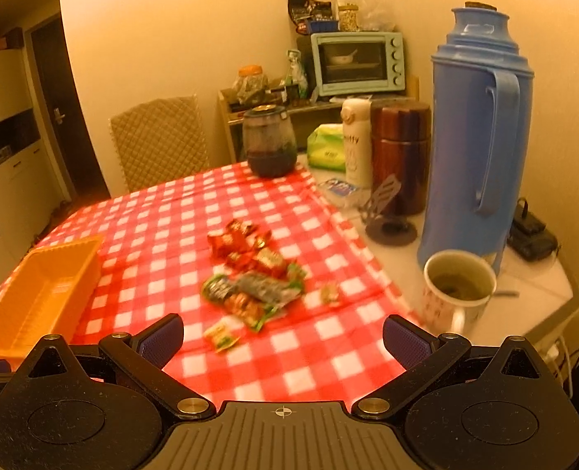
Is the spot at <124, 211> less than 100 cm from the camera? Yes.
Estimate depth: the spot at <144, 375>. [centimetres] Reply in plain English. The spot at <144, 375> lies at roughly 6.6 cm from the camera.
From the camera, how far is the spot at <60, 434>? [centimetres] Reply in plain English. Along the camera's viewing axis, the spot at <60, 434> is 3.6 cm out.
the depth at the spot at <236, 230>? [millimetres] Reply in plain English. The spot at <236, 230> is at a depth of 528 mm.
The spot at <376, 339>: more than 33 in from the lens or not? No.
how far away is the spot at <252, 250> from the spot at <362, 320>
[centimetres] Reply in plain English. The 3D distance between the spot at <362, 320> and the spot at <252, 250> comes to 22.4 cm.
